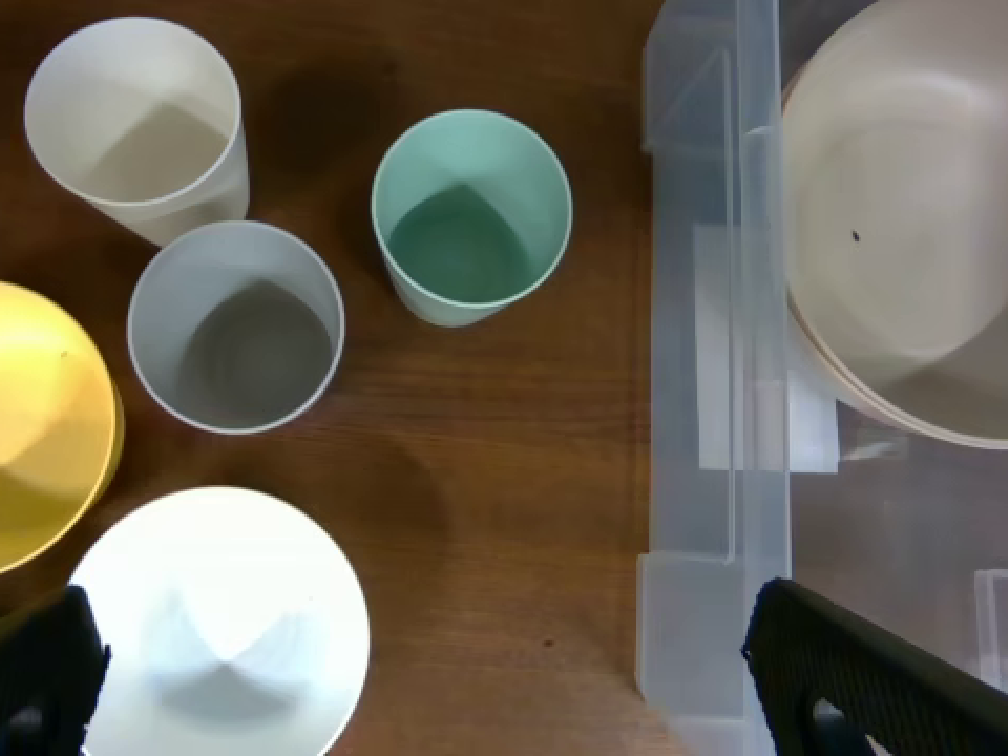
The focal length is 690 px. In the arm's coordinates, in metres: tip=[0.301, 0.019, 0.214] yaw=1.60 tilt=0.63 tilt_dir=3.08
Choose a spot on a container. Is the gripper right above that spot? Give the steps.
Container: pixel (931, 513)
Where the gripper would land: (397, 535)
Error right in the image ≈ 0.267 m
Error up in the image ≈ 0.011 m
Image right, in the arm's axes = (cos(yaw), sin(yaw)) = (cos(1.60), sin(1.60)) = (-0.029, 1.000)
Image up, in the arm's axes = (-sin(yaw), cos(yaw)) = (-1.000, -0.029)
Move = error right · image right + error up · image up = 0.267 · (-0.029, 1.000) + 0.011 · (-1.000, -0.029) = (-0.019, 0.267) m
Target = tip + move = (0.301, 0.019) + (-0.019, 0.267) = (0.282, 0.286) m
Length of the move = √((-0.019)² + 0.267²) = 0.268 m
Lined up (within 0.02 m)? 0.268 ≥ 0.02, so no
